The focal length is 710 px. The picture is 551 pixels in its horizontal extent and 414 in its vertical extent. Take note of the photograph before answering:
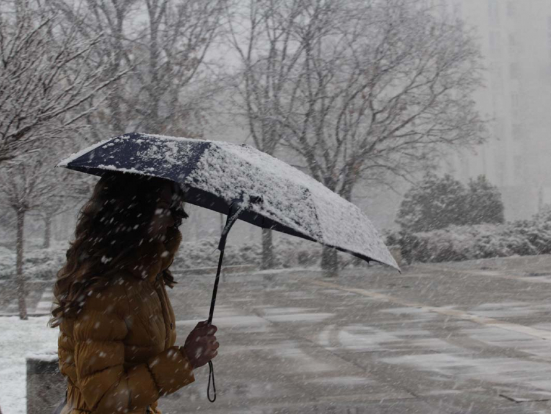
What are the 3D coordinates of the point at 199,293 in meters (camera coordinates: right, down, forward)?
(-1.76, 2.02, 16.56)

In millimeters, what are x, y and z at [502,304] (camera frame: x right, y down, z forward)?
(3962, 1695, 12451)

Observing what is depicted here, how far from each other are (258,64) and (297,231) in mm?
19792

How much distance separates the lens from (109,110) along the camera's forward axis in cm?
1749

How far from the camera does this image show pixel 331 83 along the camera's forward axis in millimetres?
20891

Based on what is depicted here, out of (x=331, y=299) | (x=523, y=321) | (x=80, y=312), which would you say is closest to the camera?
(x=80, y=312)

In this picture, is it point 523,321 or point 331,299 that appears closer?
point 523,321

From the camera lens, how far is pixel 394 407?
6.01m

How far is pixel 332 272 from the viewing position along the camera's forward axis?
2019 cm

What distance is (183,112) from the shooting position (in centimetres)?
1814

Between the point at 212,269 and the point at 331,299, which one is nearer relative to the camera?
the point at 331,299

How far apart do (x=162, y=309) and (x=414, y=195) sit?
2736 centimetres

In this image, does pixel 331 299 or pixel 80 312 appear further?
pixel 331 299

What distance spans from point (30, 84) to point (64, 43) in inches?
30.2

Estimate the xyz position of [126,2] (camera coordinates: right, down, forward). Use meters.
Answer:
(-3.72, -5.07, 17.70)

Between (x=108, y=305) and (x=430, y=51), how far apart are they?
20.3 m

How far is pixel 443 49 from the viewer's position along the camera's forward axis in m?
21.2

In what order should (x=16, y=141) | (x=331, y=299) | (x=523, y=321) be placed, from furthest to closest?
(x=331, y=299) > (x=523, y=321) > (x=16, y=141)

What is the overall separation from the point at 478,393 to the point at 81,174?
10.5 m

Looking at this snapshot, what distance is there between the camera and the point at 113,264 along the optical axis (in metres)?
2.23

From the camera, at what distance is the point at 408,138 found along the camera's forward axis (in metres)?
22.2

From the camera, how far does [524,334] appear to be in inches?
372

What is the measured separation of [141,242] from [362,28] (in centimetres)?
1917
